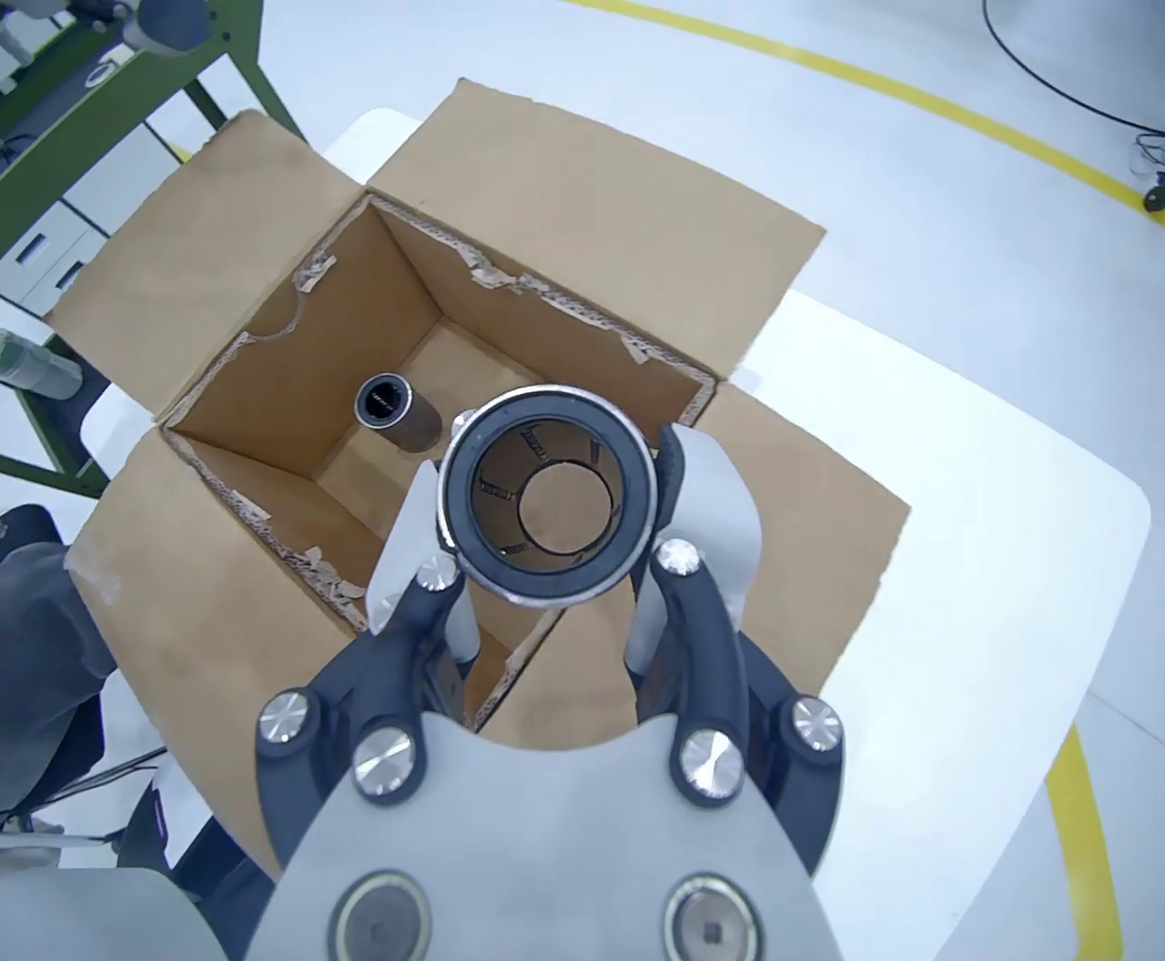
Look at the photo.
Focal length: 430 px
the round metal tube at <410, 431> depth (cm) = 38
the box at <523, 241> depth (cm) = 28
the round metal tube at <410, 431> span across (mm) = 46
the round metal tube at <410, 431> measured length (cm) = 8
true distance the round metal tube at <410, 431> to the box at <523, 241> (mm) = 186
